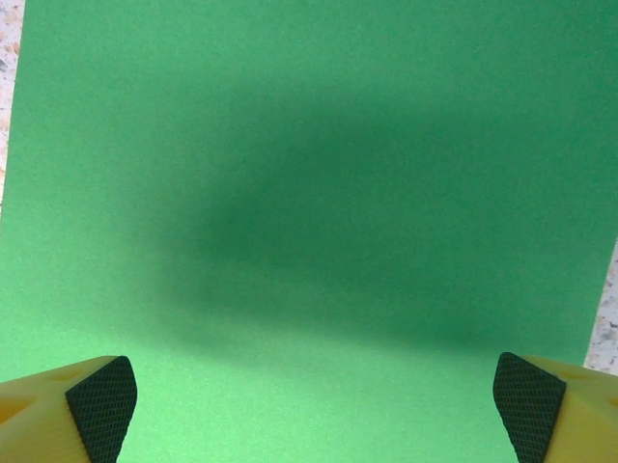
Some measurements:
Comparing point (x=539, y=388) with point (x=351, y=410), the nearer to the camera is point (x=539, y=388).
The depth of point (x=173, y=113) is 11.9 centimetres.
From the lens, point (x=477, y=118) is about 11.6 centimetres away.
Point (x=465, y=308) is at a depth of 12.1 centimetres.
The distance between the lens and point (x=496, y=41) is 11.4 centimetres.
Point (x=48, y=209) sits 12.3 centimetres from the camera.
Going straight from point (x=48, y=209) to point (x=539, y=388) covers 14.6 centimetres.
